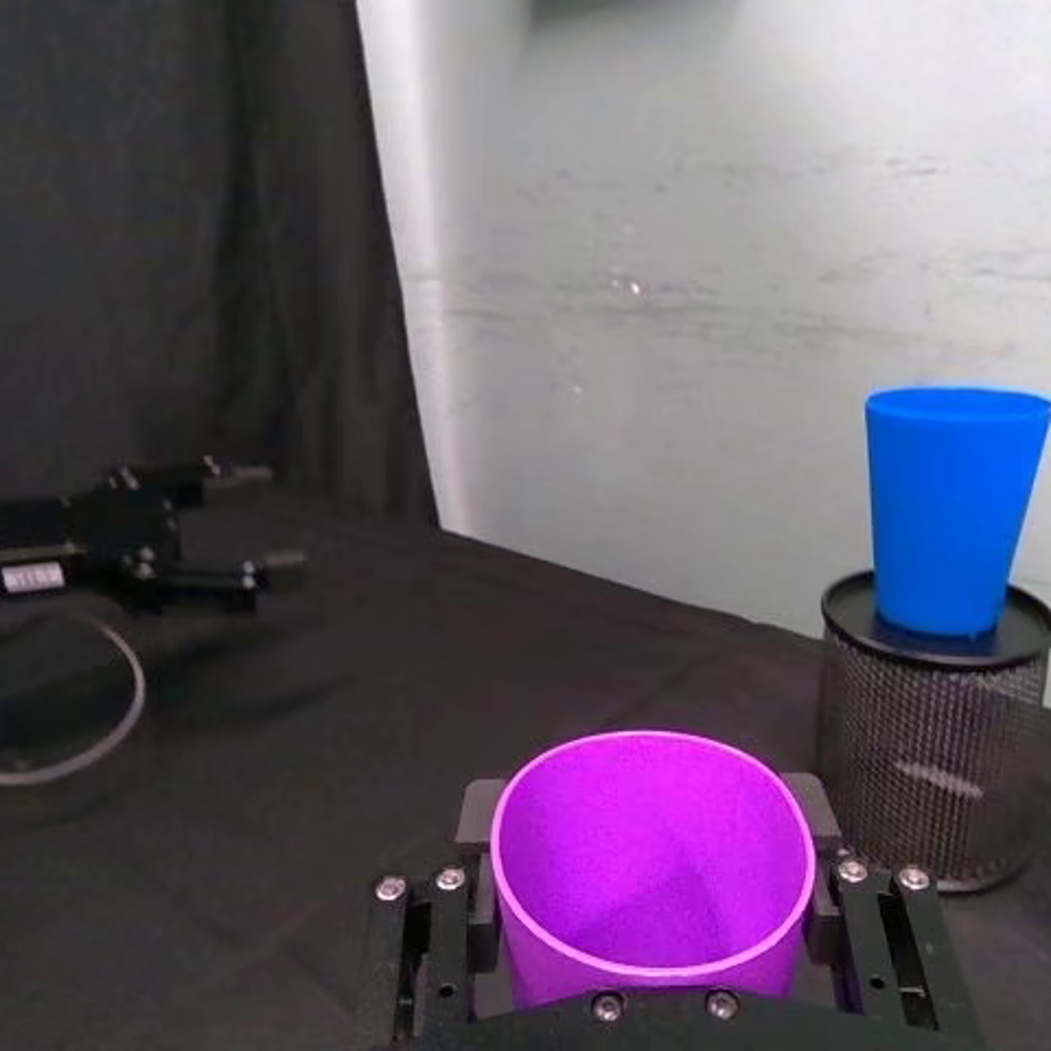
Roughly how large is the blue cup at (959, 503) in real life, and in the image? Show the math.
Physical size ≈ 9.5 cm
Endpoints: (959, 388), (959, 636)
Apparent size = 636 - 388 = 248 px
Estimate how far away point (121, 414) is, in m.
0.841
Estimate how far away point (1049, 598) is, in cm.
70.6
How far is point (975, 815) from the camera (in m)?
0.307
